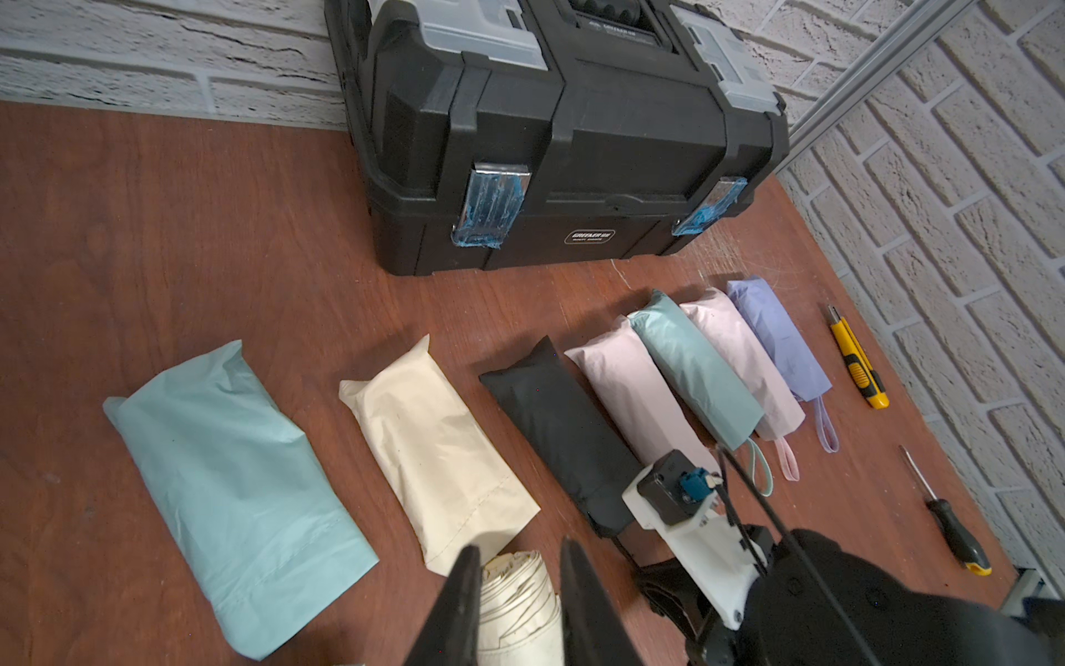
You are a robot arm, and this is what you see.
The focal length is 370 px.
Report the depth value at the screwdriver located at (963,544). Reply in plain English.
It's roughly 49.3 centimetres from the lens.
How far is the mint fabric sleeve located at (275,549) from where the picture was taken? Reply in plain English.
It's roughly 22.7 centimetres from the lens.
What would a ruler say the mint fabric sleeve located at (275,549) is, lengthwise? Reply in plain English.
around 17.0 centimetres
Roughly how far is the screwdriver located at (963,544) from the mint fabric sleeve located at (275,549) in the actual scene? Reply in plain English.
Roughly 79.0 centimetres.
